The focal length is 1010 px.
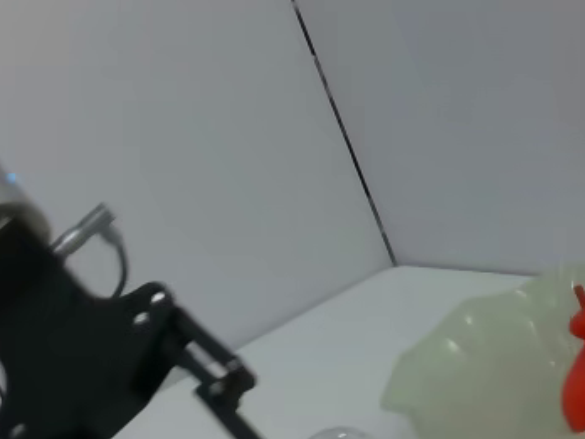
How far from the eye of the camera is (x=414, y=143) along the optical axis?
0.933m

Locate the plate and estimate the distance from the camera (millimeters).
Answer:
(501, 402), 620 millimeters

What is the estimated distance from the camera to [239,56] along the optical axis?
0.985 m

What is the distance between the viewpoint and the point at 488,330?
2.125 feet

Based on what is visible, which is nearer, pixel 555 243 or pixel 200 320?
pixel 555 243

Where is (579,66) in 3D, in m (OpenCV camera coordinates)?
(0.199, -0.106, 0.707)

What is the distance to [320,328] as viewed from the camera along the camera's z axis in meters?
0.949

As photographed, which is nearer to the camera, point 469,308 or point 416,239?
point 469,308

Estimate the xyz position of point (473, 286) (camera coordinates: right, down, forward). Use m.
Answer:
(0.159, 0.059, 0.896)

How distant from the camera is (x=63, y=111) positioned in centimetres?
91.5

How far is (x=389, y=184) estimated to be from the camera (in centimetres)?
100.3

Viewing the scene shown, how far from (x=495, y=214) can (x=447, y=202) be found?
6.5 cm

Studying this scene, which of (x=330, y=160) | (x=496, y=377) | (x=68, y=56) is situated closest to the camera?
(x=496, y=377)

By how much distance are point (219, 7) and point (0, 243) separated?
0.584m

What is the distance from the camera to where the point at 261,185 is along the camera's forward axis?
99.9cm

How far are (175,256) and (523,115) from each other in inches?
14.22

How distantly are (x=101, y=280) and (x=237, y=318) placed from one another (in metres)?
0.141

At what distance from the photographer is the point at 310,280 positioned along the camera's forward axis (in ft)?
3.358
